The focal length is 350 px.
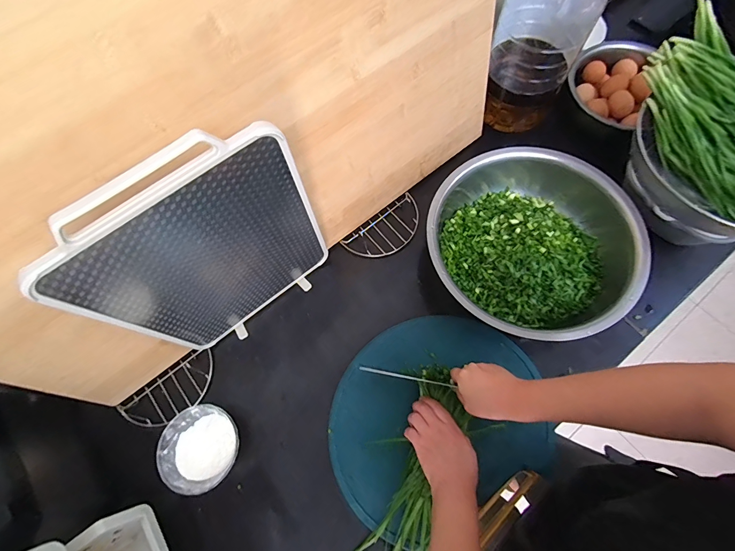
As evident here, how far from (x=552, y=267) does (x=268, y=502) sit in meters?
0.587

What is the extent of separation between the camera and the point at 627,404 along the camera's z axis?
1.156 ft

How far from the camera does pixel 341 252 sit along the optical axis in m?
0.686

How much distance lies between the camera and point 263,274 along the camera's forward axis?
0.581m

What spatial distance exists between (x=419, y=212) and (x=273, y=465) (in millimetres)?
525

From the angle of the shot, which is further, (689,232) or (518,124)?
(518,124)

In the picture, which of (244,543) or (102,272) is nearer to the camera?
(102,272)

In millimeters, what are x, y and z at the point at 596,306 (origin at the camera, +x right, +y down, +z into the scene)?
(386, 53, 590)

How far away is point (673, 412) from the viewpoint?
32.2 cm

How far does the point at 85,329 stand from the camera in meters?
0.467

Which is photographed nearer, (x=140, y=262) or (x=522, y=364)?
(x=140, y=262)

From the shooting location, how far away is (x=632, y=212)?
0.574 m

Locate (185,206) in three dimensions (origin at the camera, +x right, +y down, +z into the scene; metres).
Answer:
(-0.188, -0.071, 0.362)

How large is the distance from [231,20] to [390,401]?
0.538 meters

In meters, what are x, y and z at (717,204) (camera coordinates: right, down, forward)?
(0.585, -0.118, 0.584)

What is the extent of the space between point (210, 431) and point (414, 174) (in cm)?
58.7

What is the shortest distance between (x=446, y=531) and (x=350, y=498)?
0.643ft

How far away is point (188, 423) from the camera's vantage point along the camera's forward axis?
1.856ft

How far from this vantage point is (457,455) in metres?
0.479

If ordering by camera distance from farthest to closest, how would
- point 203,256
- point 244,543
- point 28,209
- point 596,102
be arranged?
point 596,102 > point 244,543 > point 203,256 > point 28,209

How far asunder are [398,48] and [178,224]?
0.377 m

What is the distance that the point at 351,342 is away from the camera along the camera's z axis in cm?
62.1

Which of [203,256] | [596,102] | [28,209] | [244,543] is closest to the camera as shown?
[28,209]
